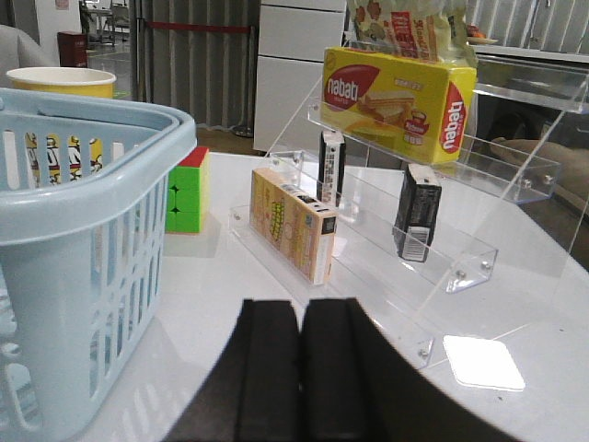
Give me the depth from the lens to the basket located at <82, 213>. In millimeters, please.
207 millimeters.
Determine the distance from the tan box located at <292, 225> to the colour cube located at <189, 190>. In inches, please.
They're about 5.7 inches apart.
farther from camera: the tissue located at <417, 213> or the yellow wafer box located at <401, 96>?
It would be the yellow wafer box.
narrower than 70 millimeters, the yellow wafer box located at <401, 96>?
No
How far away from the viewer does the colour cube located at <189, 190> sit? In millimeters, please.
Its depth is about 553 millimeters.
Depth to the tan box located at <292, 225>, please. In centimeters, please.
Estimated at 49.6 centimeters.
